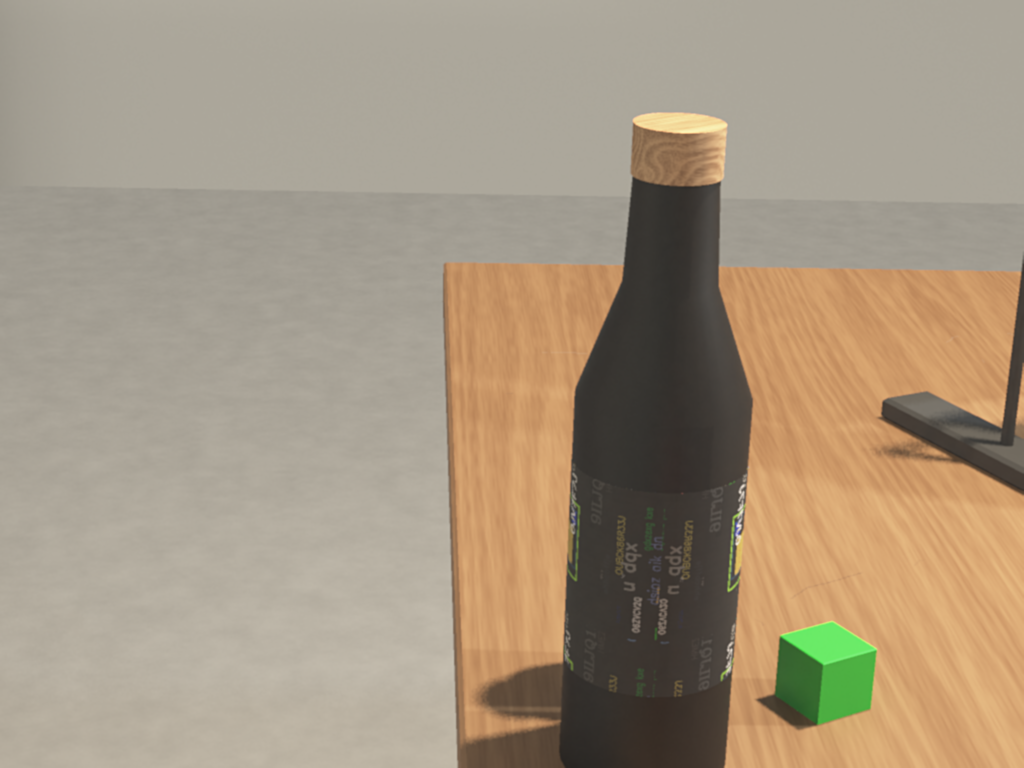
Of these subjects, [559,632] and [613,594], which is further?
[559,632]

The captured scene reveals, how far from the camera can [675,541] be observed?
63.7cm

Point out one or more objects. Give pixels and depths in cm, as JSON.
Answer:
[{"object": "bottle", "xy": [658, 479], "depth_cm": 63.0}]

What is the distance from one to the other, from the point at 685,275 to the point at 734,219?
4.411 metres

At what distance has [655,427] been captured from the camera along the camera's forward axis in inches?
24.56

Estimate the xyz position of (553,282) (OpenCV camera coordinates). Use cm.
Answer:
(2.7, -6.5, 124.6)

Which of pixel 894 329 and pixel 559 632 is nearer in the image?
pixel 559 632

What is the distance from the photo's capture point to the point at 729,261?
4618 millimetres

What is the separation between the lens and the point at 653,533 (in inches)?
25.05

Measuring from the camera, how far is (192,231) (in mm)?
4727

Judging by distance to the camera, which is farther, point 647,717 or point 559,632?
point 559,632

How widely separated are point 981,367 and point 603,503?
1.744 feet

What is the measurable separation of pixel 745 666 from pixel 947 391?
35.9 cm

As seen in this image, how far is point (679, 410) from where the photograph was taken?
624 mm

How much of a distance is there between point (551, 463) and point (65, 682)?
5.904 ft

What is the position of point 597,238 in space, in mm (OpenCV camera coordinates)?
(211, -359, 4776)

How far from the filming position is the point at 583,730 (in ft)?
2.208

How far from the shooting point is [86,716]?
2.524m
